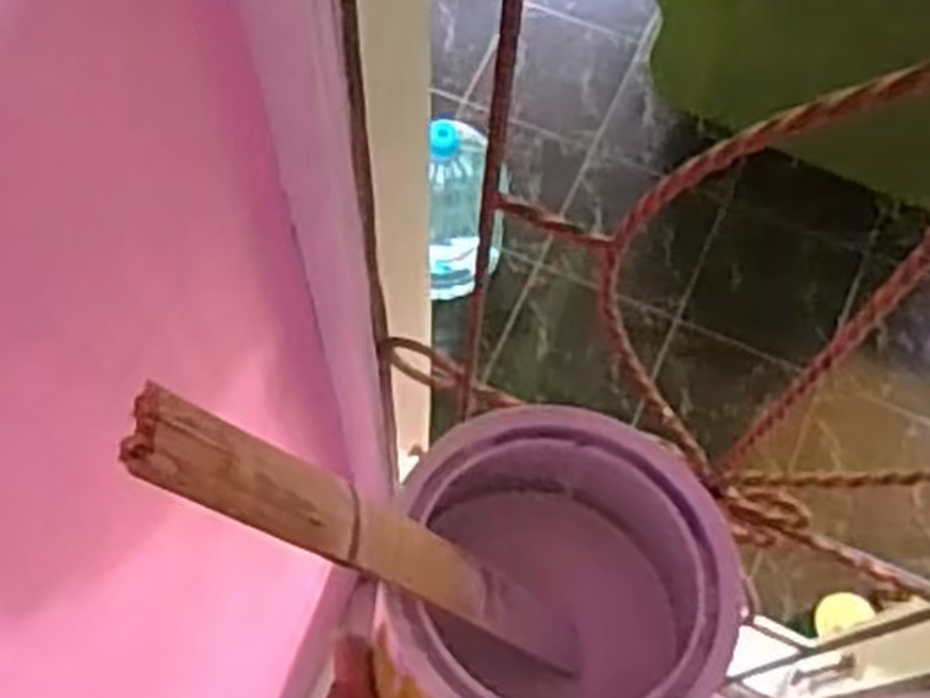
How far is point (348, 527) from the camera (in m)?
0.320
